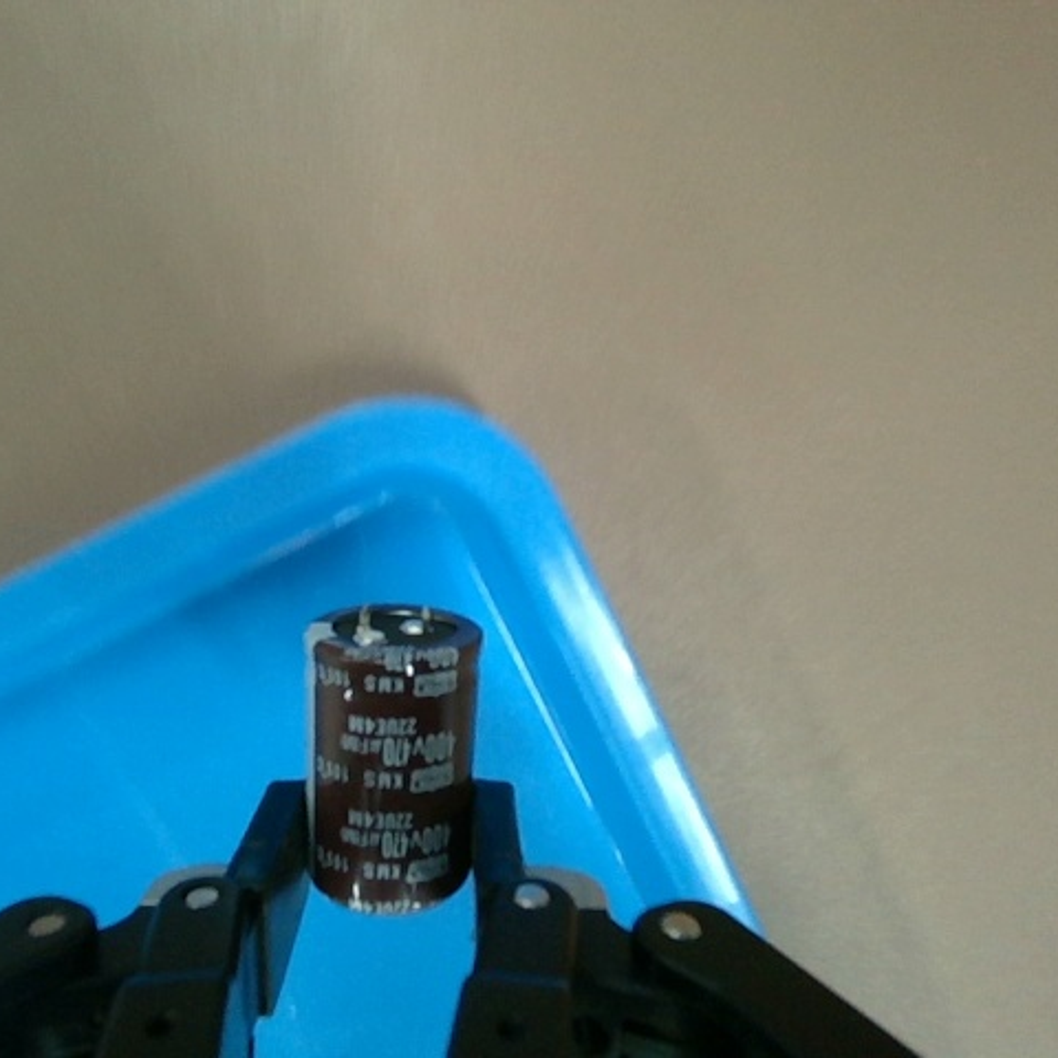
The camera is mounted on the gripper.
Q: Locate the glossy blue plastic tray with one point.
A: (598, 640)
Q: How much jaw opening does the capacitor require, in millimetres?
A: 27 millimetres
